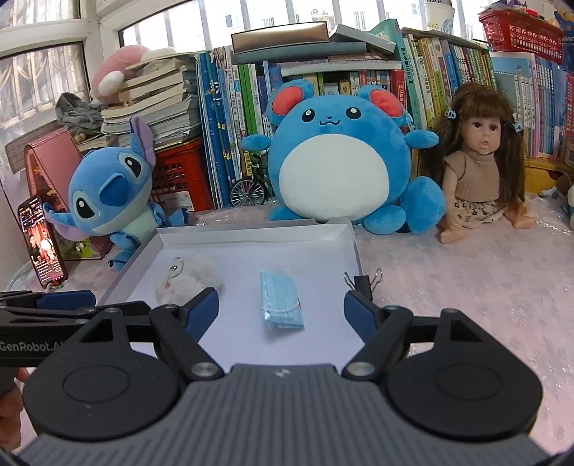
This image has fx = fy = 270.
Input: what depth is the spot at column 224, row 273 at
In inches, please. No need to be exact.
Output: The spot at column 224, row 273 sits about 13 in away.
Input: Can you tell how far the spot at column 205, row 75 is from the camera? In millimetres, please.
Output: The spot at column 205, row 75 sits about 371 mm away.
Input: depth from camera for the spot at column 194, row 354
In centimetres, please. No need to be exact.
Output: It's roughly 6 cm from the lens.
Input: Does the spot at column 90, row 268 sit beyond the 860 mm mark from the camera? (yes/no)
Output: no
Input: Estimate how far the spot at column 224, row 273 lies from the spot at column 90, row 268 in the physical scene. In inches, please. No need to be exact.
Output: Just about 11 in.
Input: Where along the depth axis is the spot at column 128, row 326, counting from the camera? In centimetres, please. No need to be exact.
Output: Roughly 8 cm.
